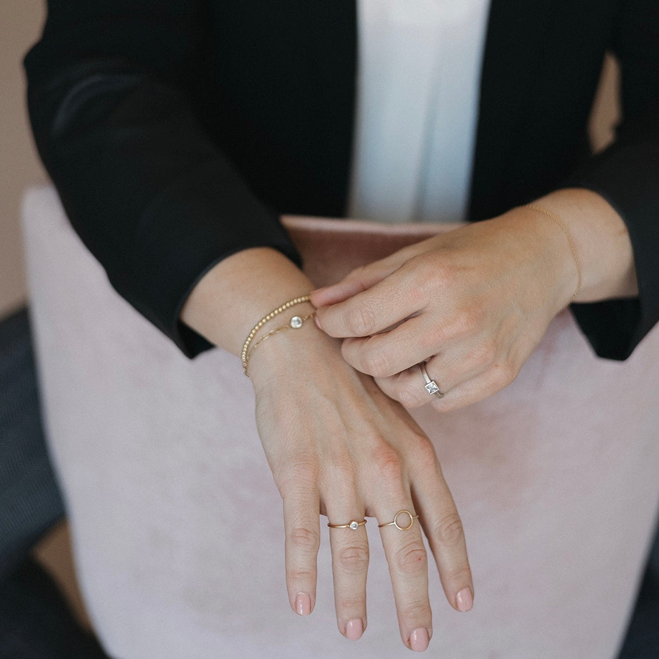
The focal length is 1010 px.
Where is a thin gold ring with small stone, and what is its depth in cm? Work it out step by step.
Location: (348, 525)
Endpoints: (328, 525), (365, 523)
Apparent size = √((365 − 328)² + (525 − 523)²) = 37 px
Physical size ≈ 1.8 cm
Distance = focal length × physical size ÷ apparent size = 1010 × 1.8 ÷ 37 = 49.1 cm
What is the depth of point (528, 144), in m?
0.716
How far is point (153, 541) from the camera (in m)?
0.642
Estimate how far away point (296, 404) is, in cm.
50.6
